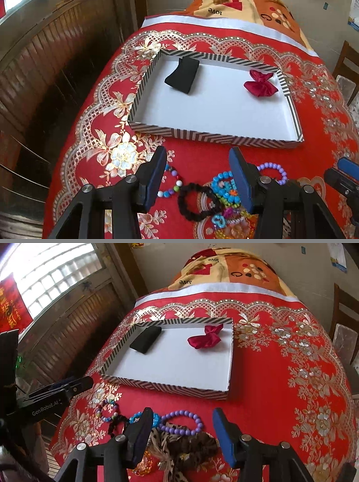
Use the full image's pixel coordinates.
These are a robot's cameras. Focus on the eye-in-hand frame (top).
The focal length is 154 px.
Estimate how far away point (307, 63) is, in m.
0.443
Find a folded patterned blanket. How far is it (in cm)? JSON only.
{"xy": [244, 6], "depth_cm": 47.2}
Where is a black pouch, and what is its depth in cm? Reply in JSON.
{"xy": [183, 74], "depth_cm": 32.2}
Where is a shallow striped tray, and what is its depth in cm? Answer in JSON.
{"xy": [174, 132], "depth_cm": 24.4}
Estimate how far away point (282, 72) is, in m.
0.419
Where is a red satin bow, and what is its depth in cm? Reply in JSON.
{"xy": [260, 87], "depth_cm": 33.2}
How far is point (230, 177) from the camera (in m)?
0.231
